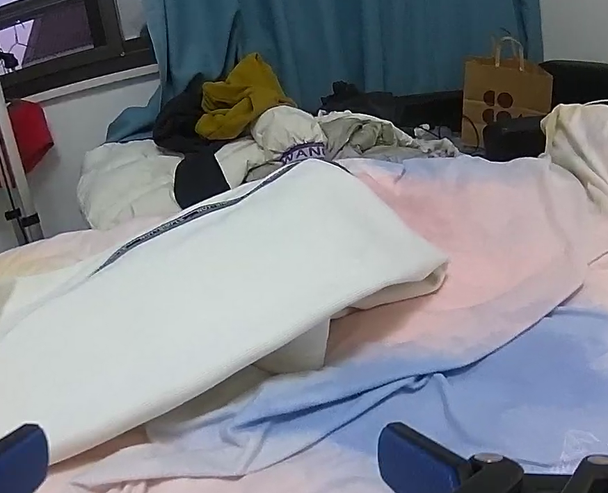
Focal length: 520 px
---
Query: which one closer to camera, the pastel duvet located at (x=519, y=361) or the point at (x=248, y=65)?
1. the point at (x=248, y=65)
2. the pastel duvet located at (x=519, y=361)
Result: 2.
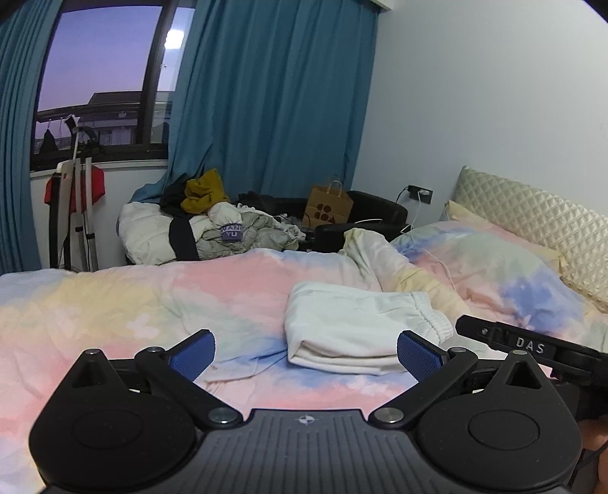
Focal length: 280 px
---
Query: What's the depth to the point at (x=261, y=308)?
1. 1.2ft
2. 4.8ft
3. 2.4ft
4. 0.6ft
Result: 3.
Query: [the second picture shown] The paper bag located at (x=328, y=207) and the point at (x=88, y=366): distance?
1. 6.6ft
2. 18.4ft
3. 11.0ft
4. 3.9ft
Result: 1.
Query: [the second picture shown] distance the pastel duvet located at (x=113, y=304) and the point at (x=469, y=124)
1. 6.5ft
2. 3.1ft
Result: 1.
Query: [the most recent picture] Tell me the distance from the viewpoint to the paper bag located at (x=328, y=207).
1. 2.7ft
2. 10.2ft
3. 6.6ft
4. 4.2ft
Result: 3.
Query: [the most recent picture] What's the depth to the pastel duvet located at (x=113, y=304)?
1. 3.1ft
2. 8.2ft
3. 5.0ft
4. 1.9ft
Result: 4.
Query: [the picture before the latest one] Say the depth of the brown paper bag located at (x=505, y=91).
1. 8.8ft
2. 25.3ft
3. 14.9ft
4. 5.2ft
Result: 4.
